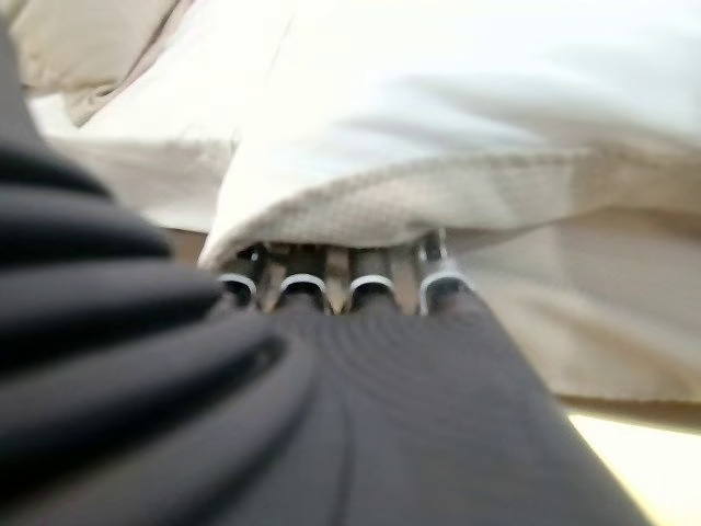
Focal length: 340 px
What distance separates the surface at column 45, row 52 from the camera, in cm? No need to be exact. approximately 40 centimetres
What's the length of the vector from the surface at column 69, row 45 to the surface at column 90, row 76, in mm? approximately 38 millimetres
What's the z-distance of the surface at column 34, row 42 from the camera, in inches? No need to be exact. approximately 16 inches
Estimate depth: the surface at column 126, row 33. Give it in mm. approximately 410 millimetres
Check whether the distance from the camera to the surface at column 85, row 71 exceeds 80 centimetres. no
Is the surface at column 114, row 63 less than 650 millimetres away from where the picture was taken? yes
